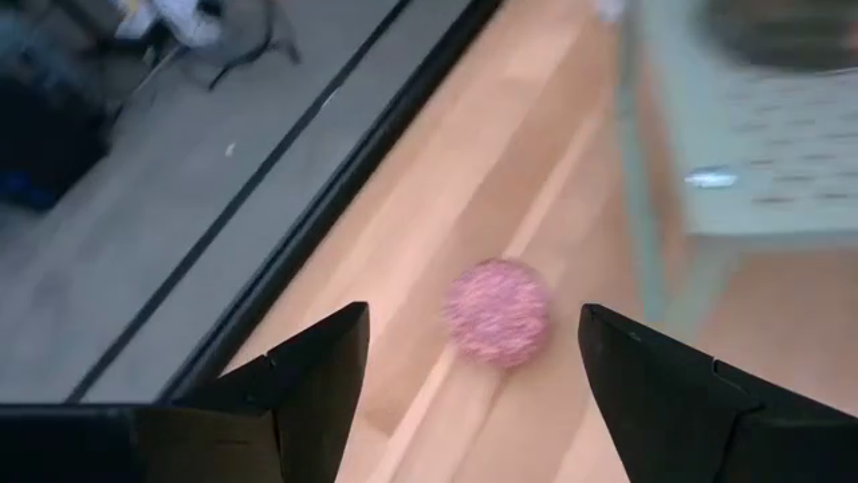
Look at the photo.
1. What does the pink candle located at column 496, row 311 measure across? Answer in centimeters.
5.9 centimeters
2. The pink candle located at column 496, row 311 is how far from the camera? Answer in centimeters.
25.1 centimeters
